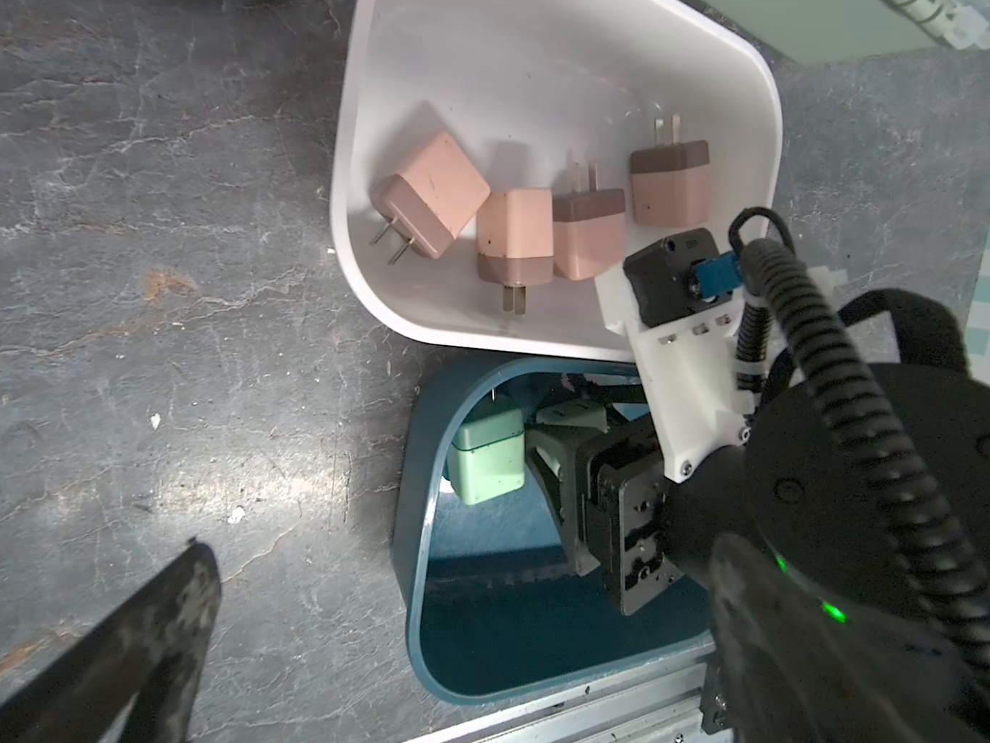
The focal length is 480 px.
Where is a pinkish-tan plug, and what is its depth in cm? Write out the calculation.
Location: (516, 214)
Endpoints: (478, 251), (553, 251)
Apparent size = 553 - 478 = 75 px
Real size: about 3.9 cm
Distance = focal length * real size / apparent size = 480 * 3.9 / 75 = 25.0 cm
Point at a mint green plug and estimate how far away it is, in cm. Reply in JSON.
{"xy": [487, 442], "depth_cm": 26.8}
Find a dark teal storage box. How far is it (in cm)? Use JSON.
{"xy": [511, 628], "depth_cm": 27.6}
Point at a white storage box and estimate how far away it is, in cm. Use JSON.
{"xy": [516, 46], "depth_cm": 26.5}
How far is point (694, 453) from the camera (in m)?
0.19
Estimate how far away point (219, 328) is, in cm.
22.6
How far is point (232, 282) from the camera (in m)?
0.23
